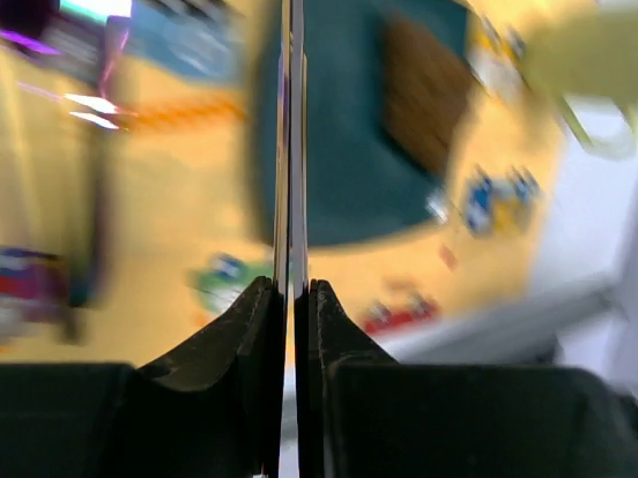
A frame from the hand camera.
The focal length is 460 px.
Input: How far away from the viewer does the point at (422, 403) sit?
Output: 32 mm.
Input: For my depth test, please say which of the point at (224, 27) and the point at (600, 276) is the farther object.
Output: The point at (600, 276).
Input: What's the length of the vector from the point at (600, 276) to the point at (422, 403)?
Output: 751 mm.
Input: Depth of the point at (546, 255) from the viewer?
Output: 551 mm.
Input: Between the point at (579, 68) and the point at (238, 121), which is at greater depth?
Output: The point at (579, 68).
Input: How far is the point at (224, 27) located from the point at (546, 255)?
Output: 462 mm.
Input: The point at (394, 303): less than 200 mm from camera? Reply YES or NO.
Output: NO.
Input: Please determine how far apart the point at (394, 303) and the point at (238, 121) are.
Output: 225 mm.
